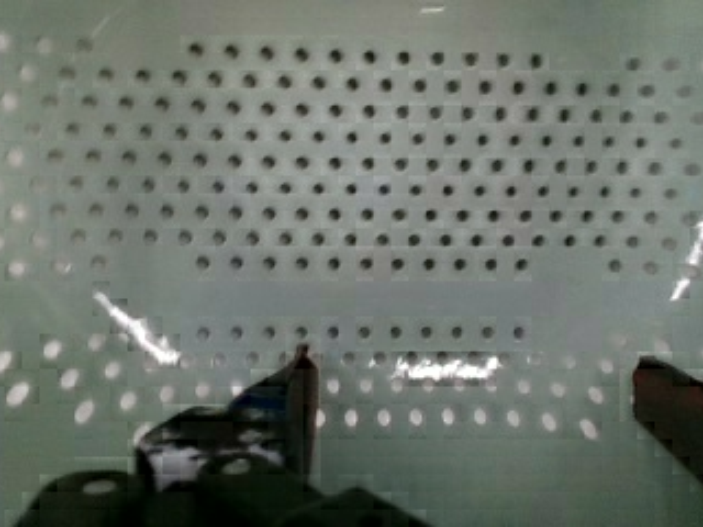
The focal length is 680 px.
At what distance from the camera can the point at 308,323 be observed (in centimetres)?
18.0

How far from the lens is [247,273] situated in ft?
0.589

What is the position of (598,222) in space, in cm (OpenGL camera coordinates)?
(6.6, 1.1, -18.3)

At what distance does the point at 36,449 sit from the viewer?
0.177 metres

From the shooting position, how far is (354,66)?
18.0 cm

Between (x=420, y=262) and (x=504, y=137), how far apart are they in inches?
1.59

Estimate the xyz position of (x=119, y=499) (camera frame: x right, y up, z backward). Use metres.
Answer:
(-0.032, -0.032, -0.093)

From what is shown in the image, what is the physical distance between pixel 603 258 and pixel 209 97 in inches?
4.46

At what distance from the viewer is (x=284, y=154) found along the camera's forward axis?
18.0 cm

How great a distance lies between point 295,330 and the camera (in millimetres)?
180

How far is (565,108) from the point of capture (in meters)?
0.183

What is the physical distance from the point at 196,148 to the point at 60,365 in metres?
0.067

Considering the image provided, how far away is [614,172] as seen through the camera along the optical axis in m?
0.183

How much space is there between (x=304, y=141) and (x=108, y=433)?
0.092 meters
